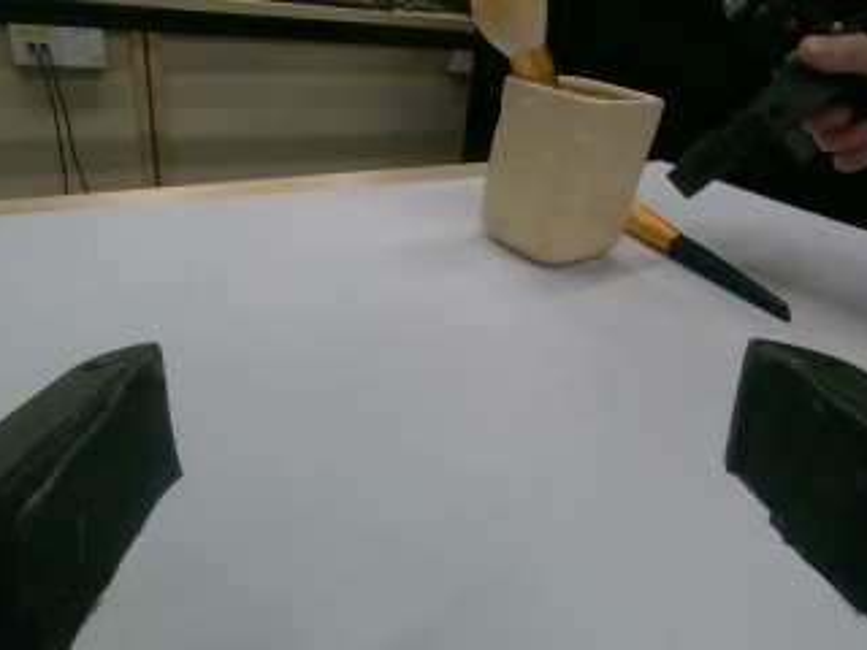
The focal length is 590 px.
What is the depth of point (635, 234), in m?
0.460
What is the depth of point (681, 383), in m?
0.295
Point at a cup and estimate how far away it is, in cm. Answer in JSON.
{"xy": [567, 169], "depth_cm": 35.7}
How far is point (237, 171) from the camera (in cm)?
160.1
